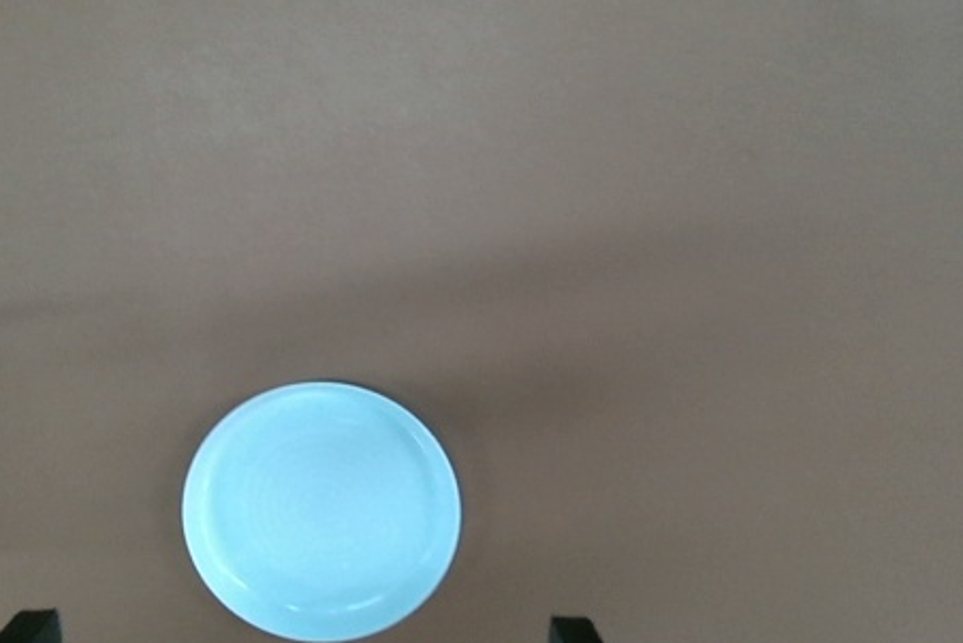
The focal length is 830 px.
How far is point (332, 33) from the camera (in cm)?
50.7
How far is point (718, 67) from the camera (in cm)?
51.2
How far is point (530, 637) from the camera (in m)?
0.589
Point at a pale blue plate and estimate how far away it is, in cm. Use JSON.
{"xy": [323, 509], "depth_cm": 56.7}
